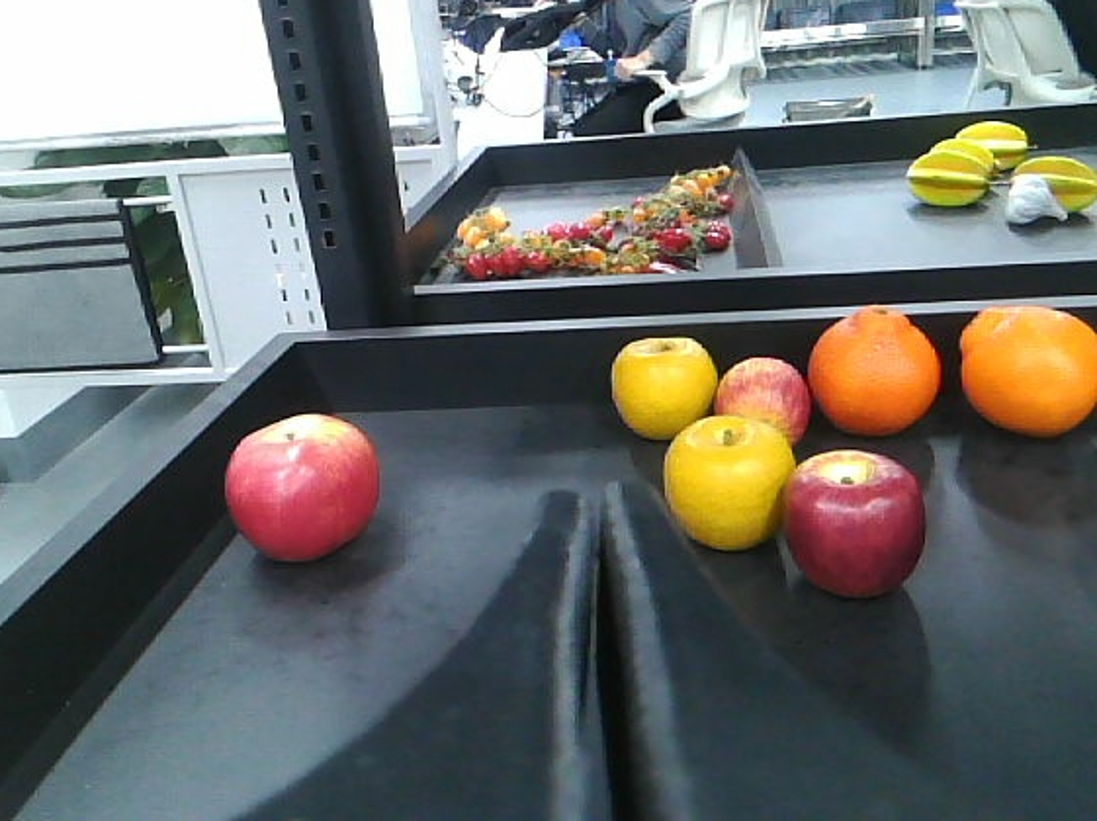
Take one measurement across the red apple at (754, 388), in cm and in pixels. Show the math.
Actual span: about 6.6 cm
Endpoints: (724, 376), (809, 410)
Span in the image = sqrt((809 - 724)^2 + (410 - 376)^2) = 92 px
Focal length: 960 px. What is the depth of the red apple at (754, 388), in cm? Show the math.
Depth = focal length * actual span / span in the image = 960 * 6.6 / 92 = 68.9 cm
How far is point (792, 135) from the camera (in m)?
1.541
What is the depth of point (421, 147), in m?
1.500
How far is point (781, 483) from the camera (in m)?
0.589
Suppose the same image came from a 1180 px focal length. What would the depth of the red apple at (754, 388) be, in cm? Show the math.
Depth = focal length * actual span / span in the image = 1180 * 6.6 / 92 = 84.7 cm
